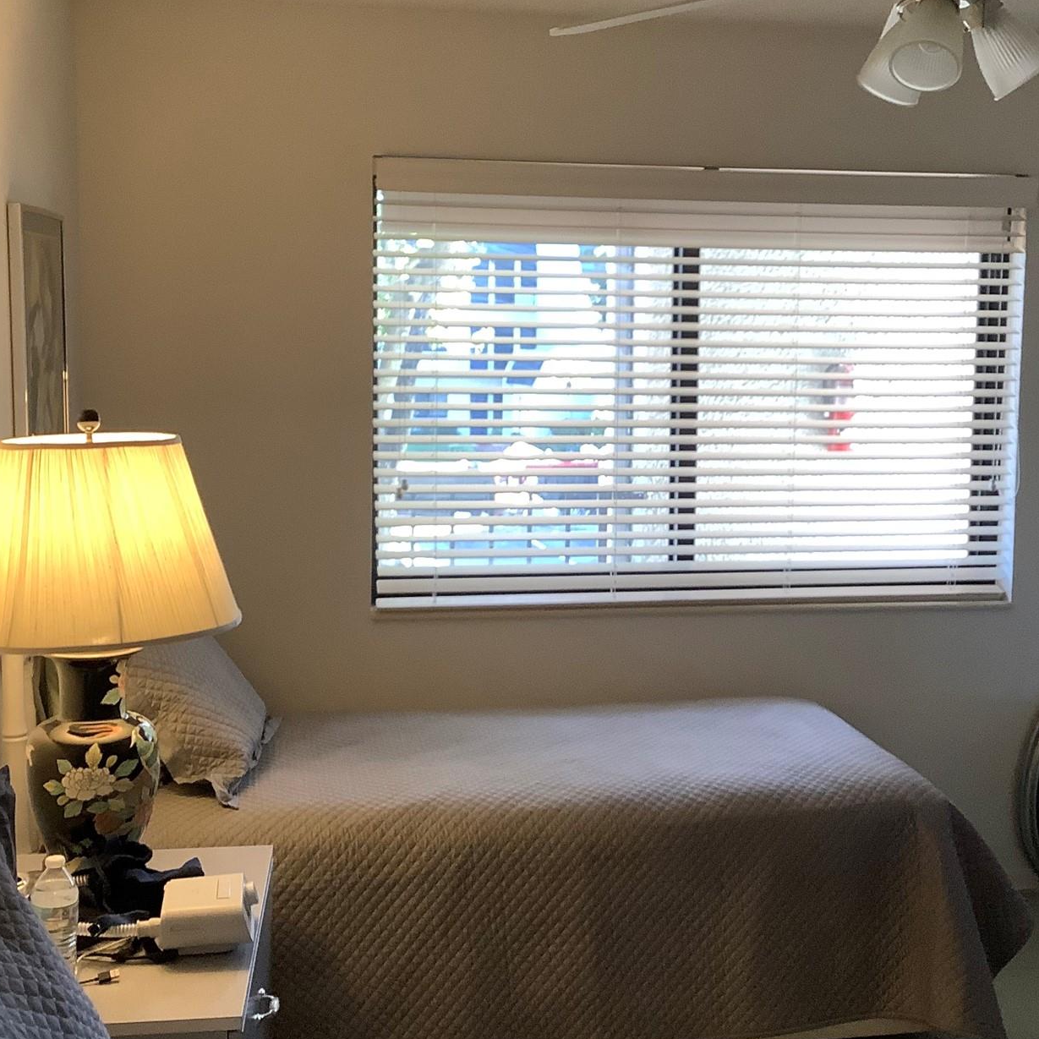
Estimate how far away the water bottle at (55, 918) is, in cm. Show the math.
Opposite edges: (52, 854), (73, 971)
True size ≈ 16.5 cm
Size in the image = √((73 - 52)² + (971 - 854)²) = 119 px
Focal length ≈ 1550 px
Depth = focal length × true size / size in the image = 1550 × 16.5 / 119 = 214.9 cm
